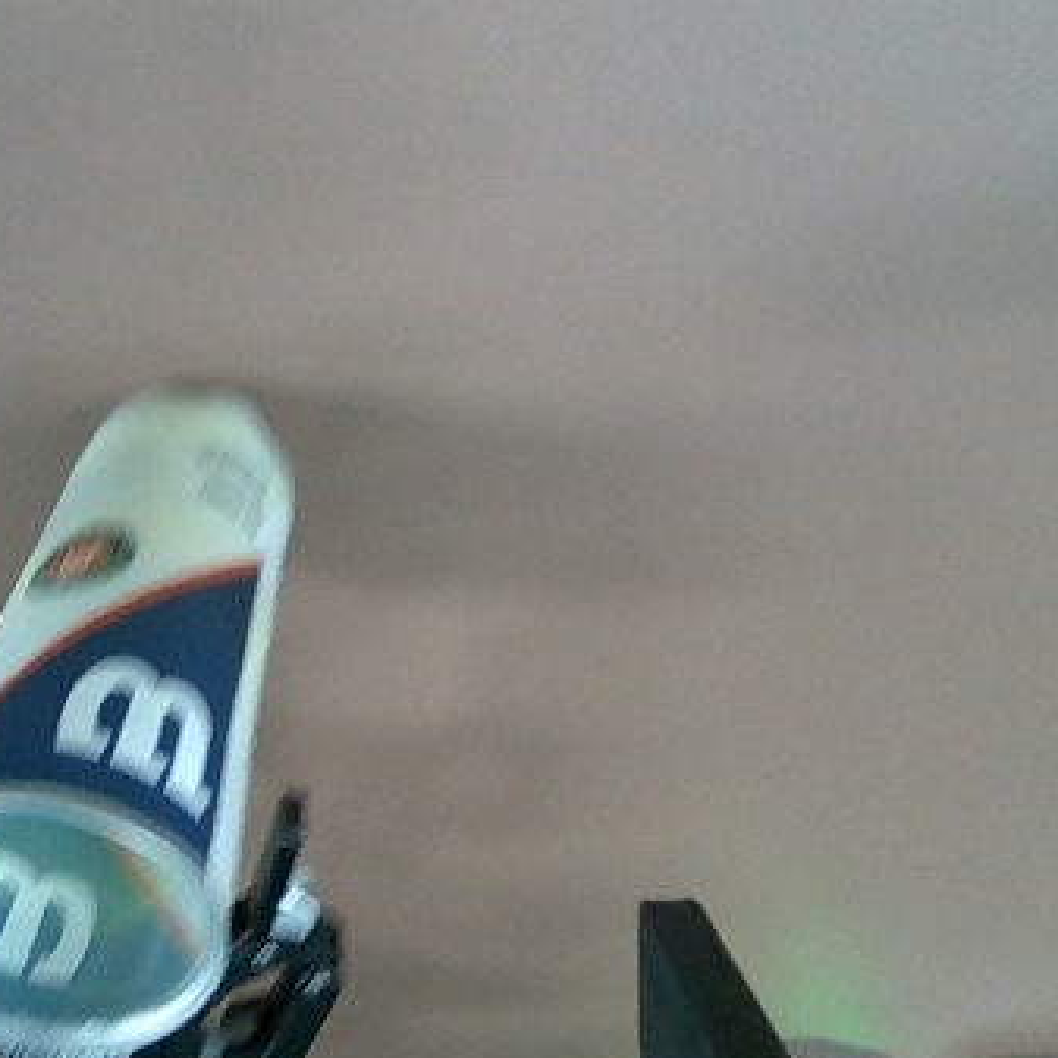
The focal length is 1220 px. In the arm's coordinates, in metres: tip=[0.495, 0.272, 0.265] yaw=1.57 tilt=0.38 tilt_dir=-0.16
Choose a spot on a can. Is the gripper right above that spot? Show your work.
Can: at (124, 670)
Going straight down, the gripper lands at: (373, 279)
Error right in the picture ≈ -0.050 m
Error up in the picture ≈ -0.039 m
Picture right, in the arm's axes = (cos(yaw), sin(yaw)) = (cos(1.57), sin(1.57)) = (0.001, 1.000)
Picture up, in the arm's axes = (-sin(yaw), cos(yaw)) = (-1.000, 0.001)
Move = error right × picture right + error up × picture up = -0.050 × (0.001, 1.000) + (-0.039) × (-1.000, 0.001) = (0.039, -0.050) m
Target = tip + move = (0.495, 0.272) + (0.039, -0.050) = (0.534, 0.222) m
Length of the move = √(0.039² + (-0.050)²) = 0.063 m
Lined up (within 0.02 m)? 0.063 ≥ 0.02, so no
